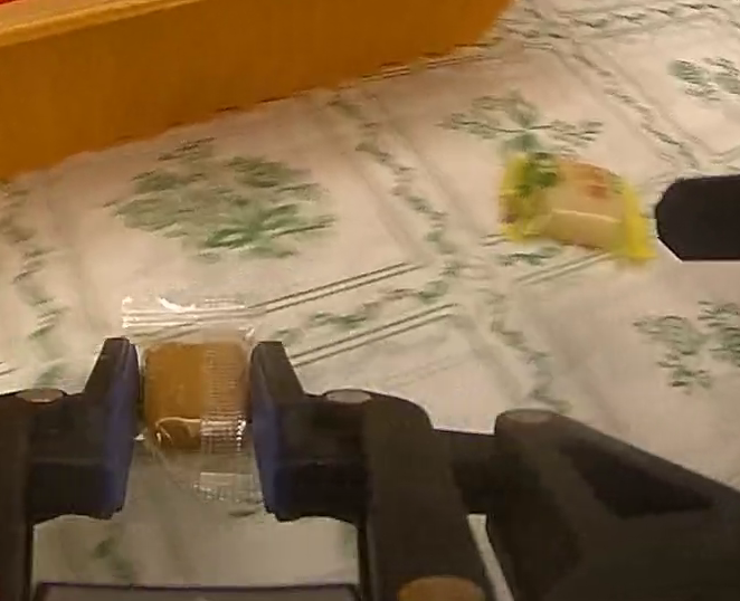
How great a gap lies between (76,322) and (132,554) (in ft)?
0.18

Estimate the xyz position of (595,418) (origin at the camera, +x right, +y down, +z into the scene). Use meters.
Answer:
(0.053, 0.028, 0.188)

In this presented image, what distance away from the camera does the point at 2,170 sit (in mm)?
190

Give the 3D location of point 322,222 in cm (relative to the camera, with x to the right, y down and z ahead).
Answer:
(-1.2, -1.9, 20.9)

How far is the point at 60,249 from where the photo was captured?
7.32 inches

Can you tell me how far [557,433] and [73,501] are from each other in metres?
0.06

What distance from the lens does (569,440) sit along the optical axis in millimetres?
96

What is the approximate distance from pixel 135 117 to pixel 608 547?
0.17 metres

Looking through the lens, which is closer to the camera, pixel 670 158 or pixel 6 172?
pixel 6 172

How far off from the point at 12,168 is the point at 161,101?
0.04 m

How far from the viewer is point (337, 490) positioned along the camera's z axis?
0.10m

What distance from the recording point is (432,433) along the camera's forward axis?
98 mm

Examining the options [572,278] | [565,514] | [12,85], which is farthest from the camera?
[572,278]

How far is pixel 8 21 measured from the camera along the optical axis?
5.37 inches

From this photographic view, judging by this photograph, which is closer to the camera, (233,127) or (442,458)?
(442,458)

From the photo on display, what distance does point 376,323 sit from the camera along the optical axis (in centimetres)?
19.3

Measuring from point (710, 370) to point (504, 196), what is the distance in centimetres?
7.4

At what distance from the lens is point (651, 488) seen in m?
0.09

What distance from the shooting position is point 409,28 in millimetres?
233

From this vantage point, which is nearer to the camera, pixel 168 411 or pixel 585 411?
pixel 168 411

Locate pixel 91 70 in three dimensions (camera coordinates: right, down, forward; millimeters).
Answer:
(-61, -50, 172)

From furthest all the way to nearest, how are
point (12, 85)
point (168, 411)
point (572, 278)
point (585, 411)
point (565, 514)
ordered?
1. point (572, 278)
2. point (585, 411)
3. point (12, 85)
4. point (168, 411)
5. point (565, 514)

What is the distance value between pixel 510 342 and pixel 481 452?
9.9cm
